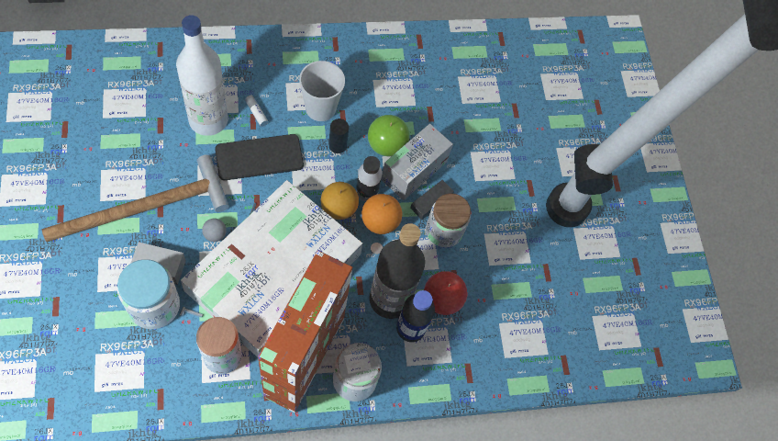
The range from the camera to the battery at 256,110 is 1.65 m.
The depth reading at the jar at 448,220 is 1.51 m.
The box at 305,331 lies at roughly 1.23 m from the camera.
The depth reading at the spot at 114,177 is 1.58 m.
